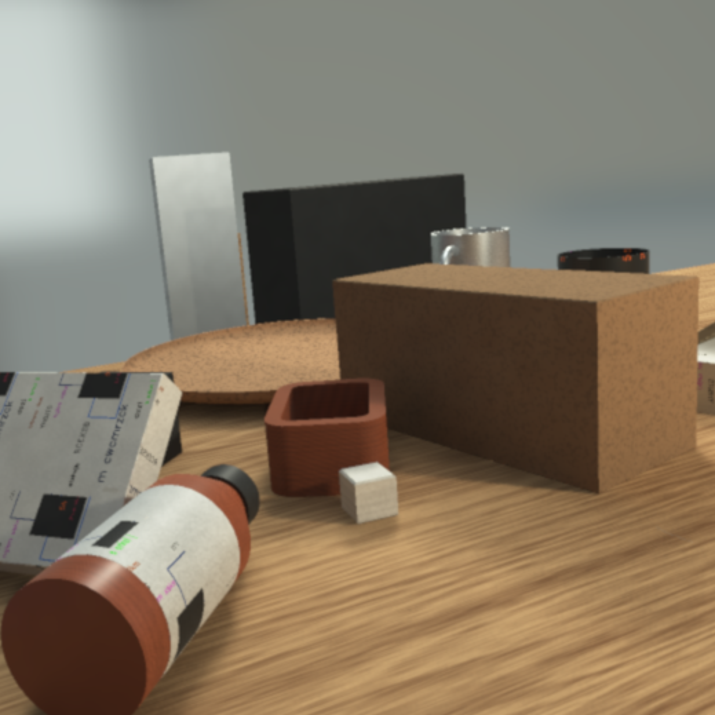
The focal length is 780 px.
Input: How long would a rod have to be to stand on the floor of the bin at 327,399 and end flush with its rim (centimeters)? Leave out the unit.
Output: 3.0
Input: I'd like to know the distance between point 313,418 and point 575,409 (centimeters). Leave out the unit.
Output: 15.9
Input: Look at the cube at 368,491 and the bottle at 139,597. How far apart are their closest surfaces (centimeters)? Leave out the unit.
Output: 4.7
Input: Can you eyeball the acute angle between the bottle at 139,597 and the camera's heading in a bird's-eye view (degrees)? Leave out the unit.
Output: 15
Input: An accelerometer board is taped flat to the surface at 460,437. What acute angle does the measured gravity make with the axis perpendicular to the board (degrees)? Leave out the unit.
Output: 90
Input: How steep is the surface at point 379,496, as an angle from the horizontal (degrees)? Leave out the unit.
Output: 90
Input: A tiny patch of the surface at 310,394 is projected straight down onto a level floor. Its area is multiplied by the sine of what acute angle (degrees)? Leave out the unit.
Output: 0
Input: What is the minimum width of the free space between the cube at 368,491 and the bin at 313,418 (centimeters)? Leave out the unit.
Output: 1.1
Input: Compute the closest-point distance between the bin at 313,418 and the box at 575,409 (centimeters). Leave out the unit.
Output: 1.6
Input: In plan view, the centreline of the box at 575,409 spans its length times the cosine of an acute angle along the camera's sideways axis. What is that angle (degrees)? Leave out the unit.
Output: 51
